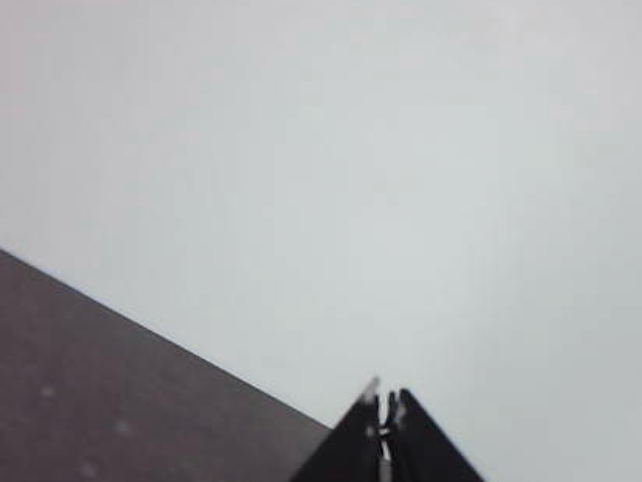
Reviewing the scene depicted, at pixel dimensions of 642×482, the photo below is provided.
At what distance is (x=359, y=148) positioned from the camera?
752 millimetres

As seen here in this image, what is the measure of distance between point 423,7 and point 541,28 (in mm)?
133

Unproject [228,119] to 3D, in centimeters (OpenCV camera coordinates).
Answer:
(-9.3, -12.3, 72.6)

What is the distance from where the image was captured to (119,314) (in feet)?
2.475

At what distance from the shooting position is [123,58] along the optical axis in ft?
2.288

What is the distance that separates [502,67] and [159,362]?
0.467 metres

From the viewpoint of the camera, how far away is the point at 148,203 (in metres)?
0.736

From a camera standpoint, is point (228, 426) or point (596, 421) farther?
point (596, 421)

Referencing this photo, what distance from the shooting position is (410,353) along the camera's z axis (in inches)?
32.38

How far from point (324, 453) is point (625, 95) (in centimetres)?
78.2

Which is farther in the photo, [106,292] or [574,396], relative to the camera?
[574,396]

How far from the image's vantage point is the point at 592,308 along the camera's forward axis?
84.0 cm

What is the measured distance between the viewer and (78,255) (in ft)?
2.430

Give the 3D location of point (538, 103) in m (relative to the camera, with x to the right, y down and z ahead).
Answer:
(0.239, -0.152, 0.764)

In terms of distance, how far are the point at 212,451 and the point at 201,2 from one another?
416mm

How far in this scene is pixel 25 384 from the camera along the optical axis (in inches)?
21.83

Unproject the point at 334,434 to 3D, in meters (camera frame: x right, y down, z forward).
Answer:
(0.002, 0.028, 0.104)

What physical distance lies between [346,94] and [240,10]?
0.131 m

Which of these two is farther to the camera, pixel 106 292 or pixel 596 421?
pixel 596 421

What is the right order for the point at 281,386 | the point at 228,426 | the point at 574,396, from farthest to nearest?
the point at 574,396, the point at 281,386, the point at 228,426

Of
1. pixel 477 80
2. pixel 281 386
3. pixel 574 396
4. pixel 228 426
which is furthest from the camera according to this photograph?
pixel 574 396

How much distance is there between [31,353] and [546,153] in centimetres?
55.2

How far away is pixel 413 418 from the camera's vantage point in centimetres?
10.3
